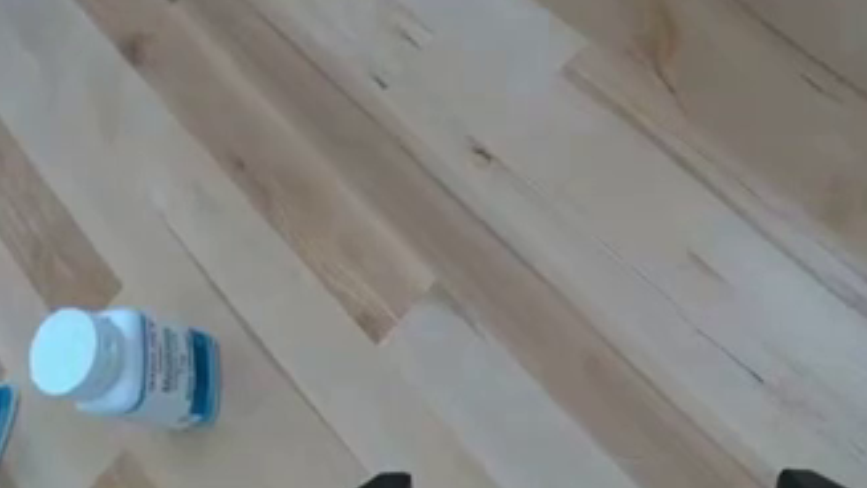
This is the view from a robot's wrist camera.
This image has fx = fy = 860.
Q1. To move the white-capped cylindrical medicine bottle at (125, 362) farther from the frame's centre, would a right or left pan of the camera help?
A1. Right

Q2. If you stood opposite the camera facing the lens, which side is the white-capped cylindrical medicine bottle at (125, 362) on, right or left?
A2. Right

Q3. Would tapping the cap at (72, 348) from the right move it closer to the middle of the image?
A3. No

